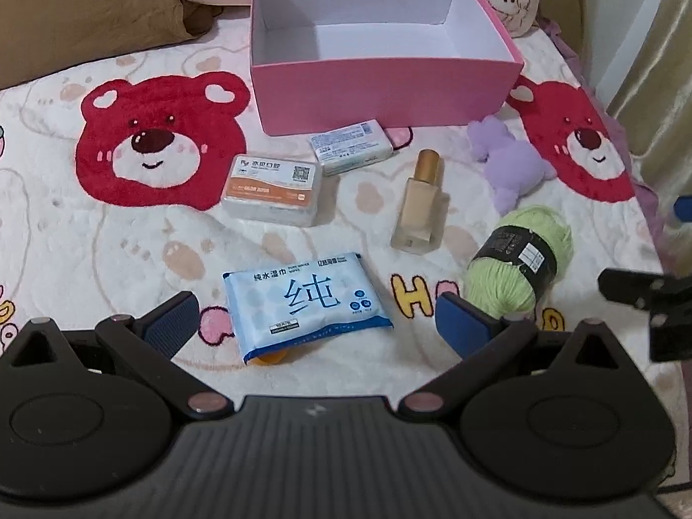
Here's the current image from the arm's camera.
The distance from the bear-print blanket seen at <62, 211> to the brown pillow seen at <53, 13> is 34.5 centimetres.
The camera's distance to the orange label seen at <272, 191> comes out to 31.9 centimetres.
The estimated depth of the open pink box seen at <384, 101> from the camera is 34.6 centimetres.
The distance from the blue wet-wipe pack seen at <306, 299> to the open pink box seen at <384, 101> is 20.5 centimetres.
The small white-and-blue packet seen at <352, 147> lies at a distance from the orange label seen at <272, 191> of about 9.3 centimetres.
In camera coordinates, the bear-print blanket seen at <62, 211> has a depth of 32.0 centimetres.
